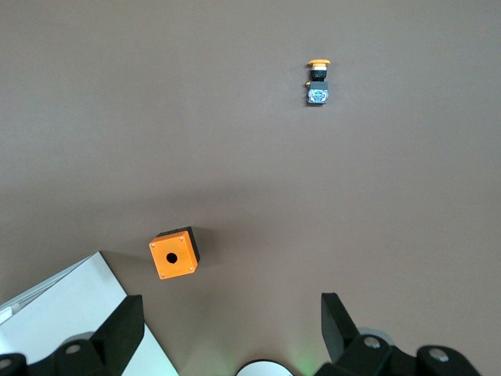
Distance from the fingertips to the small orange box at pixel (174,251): 17 inches.
